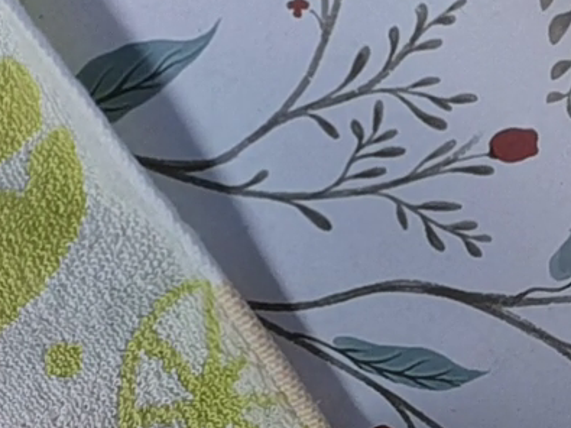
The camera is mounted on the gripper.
Depth of the spot at (370, 132) from the viewer?
86 millimetres
What's the depth of the spot at (262, 184) in this frame?
90 millimetres
Judge whether the spot at (487, 191) lies more than 50 millimetres away from the camera. Return a boolean.
true
How far off is the spot at (198, 197) from whoever took this picture?
92 millimetres
what depth is the spot at (188, 132) at
91 millimetres
Along the viewing direction, how far away is the spot at (541, 70)?
81 millimetres
Guess how far the spot at (252, 412) is from the lens.
87 millimetres
Please estimate how far the spot at (487, 191) lies from the spot at (198, 197).
53 millimetres
